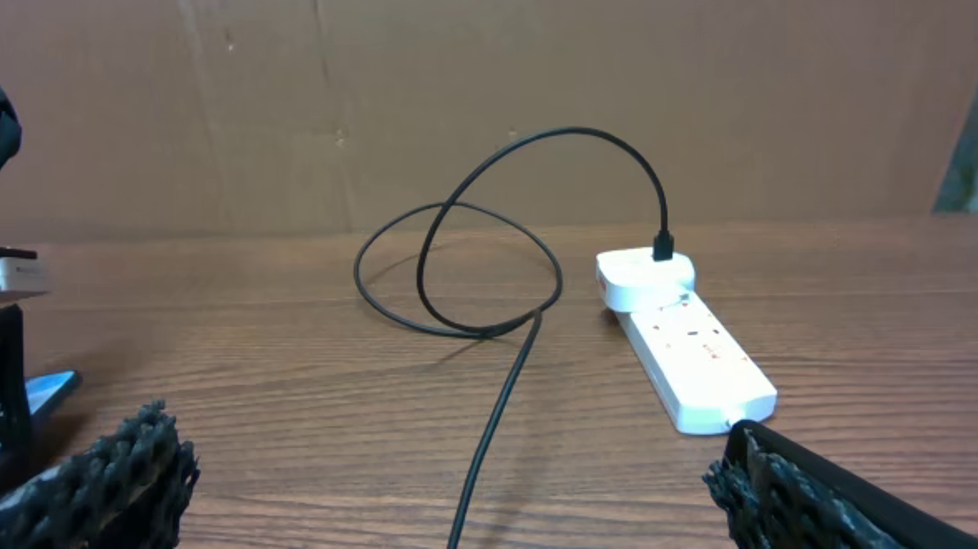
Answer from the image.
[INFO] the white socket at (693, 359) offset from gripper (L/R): right by 14 centimetres
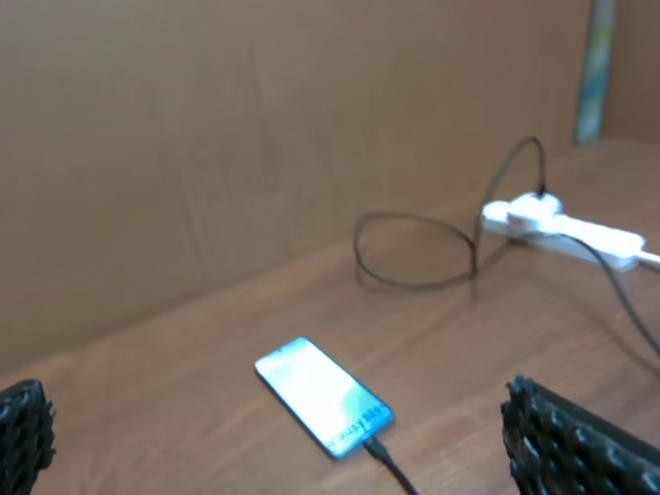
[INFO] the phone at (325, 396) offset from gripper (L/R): right by 6 centimetres
